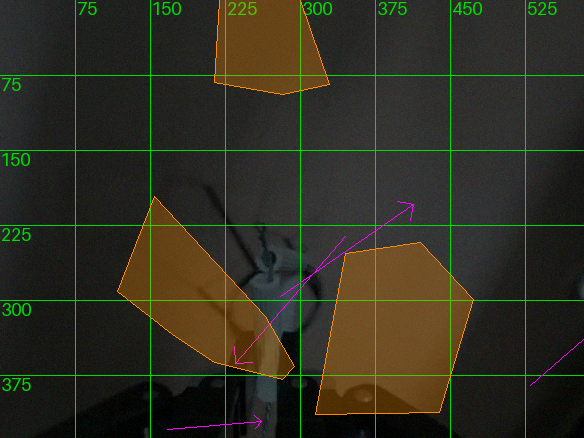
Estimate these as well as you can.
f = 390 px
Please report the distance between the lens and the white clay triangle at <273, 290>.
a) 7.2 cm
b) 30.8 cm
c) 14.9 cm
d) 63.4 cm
c
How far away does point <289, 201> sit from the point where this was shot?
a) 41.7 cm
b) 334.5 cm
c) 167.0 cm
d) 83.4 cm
a
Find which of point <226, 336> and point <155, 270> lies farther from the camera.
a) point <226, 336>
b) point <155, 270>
a
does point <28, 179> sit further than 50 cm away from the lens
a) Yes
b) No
b
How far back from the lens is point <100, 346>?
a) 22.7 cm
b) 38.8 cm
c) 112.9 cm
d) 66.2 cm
b
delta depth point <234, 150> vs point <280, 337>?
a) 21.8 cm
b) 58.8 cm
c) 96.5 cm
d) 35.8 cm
a
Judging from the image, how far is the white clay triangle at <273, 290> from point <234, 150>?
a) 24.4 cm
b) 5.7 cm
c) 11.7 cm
a
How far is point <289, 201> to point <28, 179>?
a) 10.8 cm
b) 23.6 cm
b
